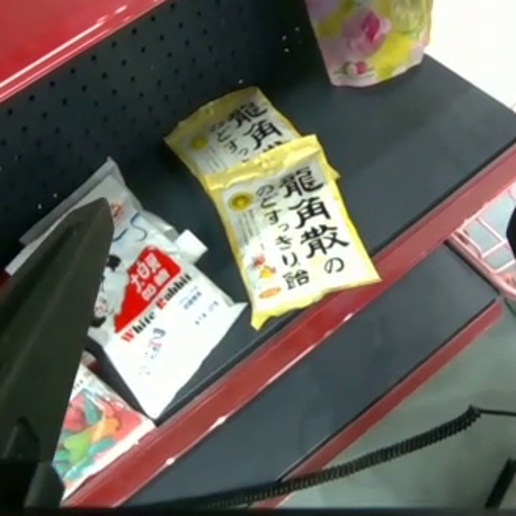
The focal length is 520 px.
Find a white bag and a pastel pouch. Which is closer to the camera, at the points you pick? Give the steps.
White bag: at (143, 305), depth: about 50.9 cm
Pastel pouch: at (363, 8), depth: about 57.1 cm
Compare the depths: 50.9 < 57.1
Answer: white bag
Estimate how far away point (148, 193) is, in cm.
61.4
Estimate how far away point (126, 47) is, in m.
0.539
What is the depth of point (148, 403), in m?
0.493
